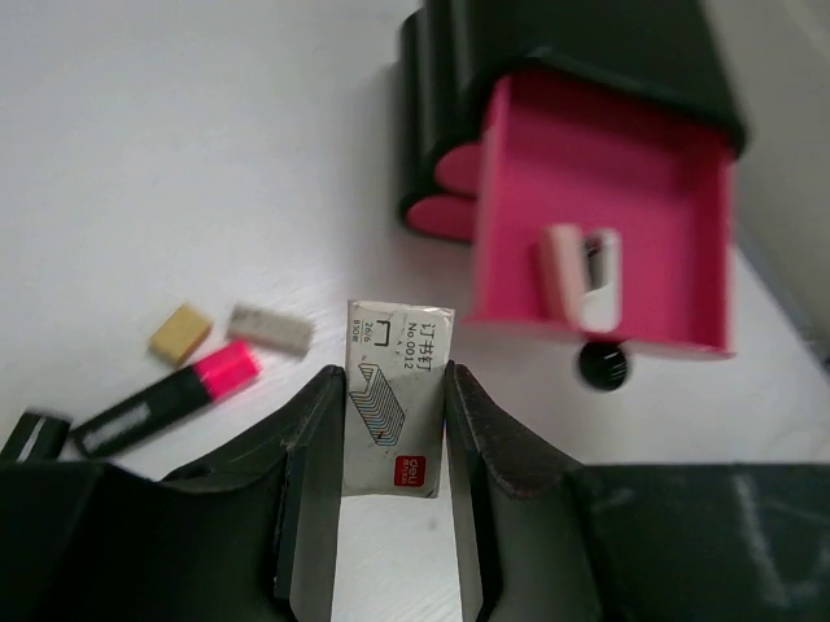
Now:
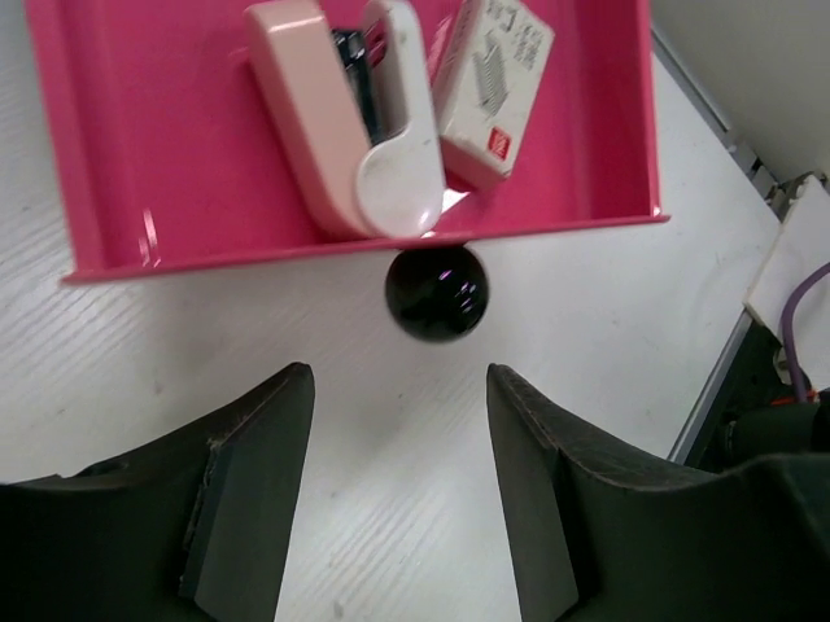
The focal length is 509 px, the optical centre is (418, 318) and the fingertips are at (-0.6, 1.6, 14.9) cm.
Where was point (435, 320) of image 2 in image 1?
[598, 376]
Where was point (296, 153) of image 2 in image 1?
[552, 287]
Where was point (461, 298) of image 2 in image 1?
[612, 371]
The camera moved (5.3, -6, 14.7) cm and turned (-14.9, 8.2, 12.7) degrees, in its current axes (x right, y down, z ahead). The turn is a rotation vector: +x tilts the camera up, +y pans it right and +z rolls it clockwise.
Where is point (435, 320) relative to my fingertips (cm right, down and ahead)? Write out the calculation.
In image 1: (598, 376)
Lens distortion: small
With the camera's turn undone = (598, 376) rotated by (14.9, -8.2, -12.7) degrees = (515, 212)
Disparity in y = 212 - 320 = -108 px
Pixels from centre = 212 - 318 = -106 px
Depth = (focal length * move down - pixels from centre * move ahead) / disparity = (509 * (-6) - (-106) * 14.7) / (-108) = (-3054 - (-1558.2)) / (-108) = -1495.8 / (-108) = 13.8 cm
Right of the camera = (x - centre x) * depth / focal length = (435 - 418) * 13.8 / 509 = 0.5 cm
Down from the camera = (y - centre y) * depth / focal length = (320 - 318) * 13.8 / 509 = 0.1 cm
From the fingertips = (right, down, depth) - fingertips = (0.5, 0.1, 13.8) - (-0.6, 1.6, 14.9) = (1.1, -1.5, -1.1) cm
Between the fingers? no
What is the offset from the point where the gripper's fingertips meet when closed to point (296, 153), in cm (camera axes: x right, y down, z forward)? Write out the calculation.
In image 1: (552, 287)
Lens distortion: small
With the camera's turn undone = (552, 287) rotated by (14.9, -8.2, -12.7) degrees = (457, 130)
Disparity in x = 457 - 296 = 161 px
Pixels from centre = 457 - 418 = 39 px
Depth = (focal length * move right - pixels from centre * move ahead) / disparity = (509 * 5.3 - 39 * 14.7) / 161 = (2697.7 - 573.3) / 161 = 2124.4 / 161 = 13.2 cm
Right of the camera = (x - centre x) * depth / focal length = (296 - 418) * 13.2 / 509 = -3.2 cm
Down from the camera = (y - centre y) * depth / focal length = (153 - 318) * 13.2 / 509 = -4.3 cm
From the fingertips = (right, down, depth) - fingertips = (-3.2, -4.3, 13.2) - (-0.6, 1.6, 14.9) = (-2.6, -5.9, -1.7) cm
Between the fingers? no
